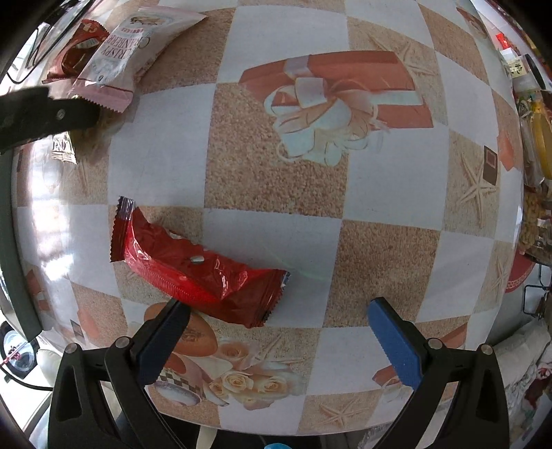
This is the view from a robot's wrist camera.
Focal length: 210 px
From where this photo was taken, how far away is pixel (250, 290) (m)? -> 0.093
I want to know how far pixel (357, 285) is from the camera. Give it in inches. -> 4.4
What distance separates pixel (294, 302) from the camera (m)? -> 0.116
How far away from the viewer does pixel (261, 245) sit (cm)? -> 10.9
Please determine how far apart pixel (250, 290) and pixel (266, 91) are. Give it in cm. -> 9.8
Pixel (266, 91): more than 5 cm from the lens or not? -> yep
